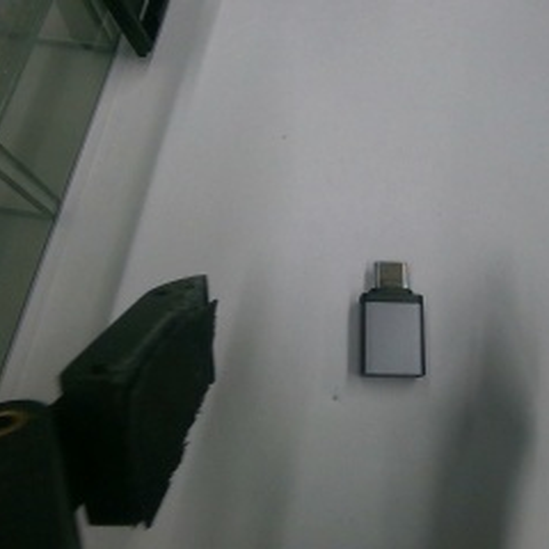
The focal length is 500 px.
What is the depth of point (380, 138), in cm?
13.2
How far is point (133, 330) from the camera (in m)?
0.07
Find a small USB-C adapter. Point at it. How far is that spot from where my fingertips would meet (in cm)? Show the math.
Where the fingertips would meet: pixel (392, 307), depth ≈ 11.4 cm
Small USB-C adapter: pixel (392, 305), depth ≈ 11.2 cm
Forward = object depth - fingertip depth = 11.2 - 11.4 = -0.2 cm
Right of the fingertips ≈ 0.0 cm
Down from the fingertips ≈ -0.1 cm
Total distance = √(forward² + right² + down²) = √((-0.2)² + 0.0² + (-0.1)²) = 0.2 cm
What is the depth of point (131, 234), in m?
0.12
